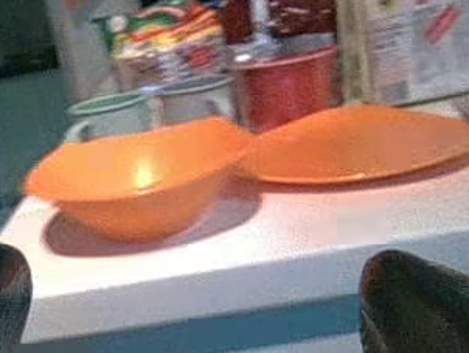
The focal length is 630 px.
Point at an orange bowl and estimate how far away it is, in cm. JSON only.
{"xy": [87, 181], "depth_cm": 54.4}
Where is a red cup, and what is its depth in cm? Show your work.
Position in the image: (288, 87)
Edges: (283, 57), (296, 118)
Size in the image = sqrt((296 - 283)^2 + (118 - 57)^2) = 62 px
True size: about 6.9 cm
Distance from the camera = focal length * true size / size in the image = 630 * 6.9 / 62 = 70.1 cm
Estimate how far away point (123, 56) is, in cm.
77.4
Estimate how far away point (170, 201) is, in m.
0.434
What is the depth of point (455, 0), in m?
0.661
